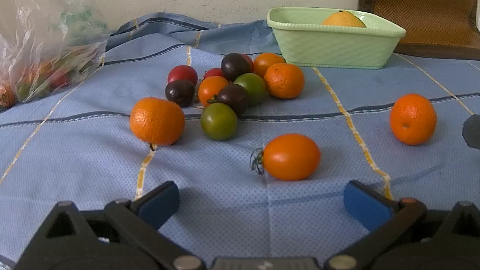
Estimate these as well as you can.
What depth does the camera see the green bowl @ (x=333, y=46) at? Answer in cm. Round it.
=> Approximately 29 cm
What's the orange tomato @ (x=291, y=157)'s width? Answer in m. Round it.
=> Approximately 0.03 m
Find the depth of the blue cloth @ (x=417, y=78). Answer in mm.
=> Approximately 283 mm
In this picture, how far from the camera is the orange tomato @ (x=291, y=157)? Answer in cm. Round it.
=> Approximately 15 cm
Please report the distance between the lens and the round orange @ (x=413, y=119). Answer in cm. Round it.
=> Approximately 17 cm
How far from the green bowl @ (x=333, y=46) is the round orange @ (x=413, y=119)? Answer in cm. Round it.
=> Approximately 15 cm
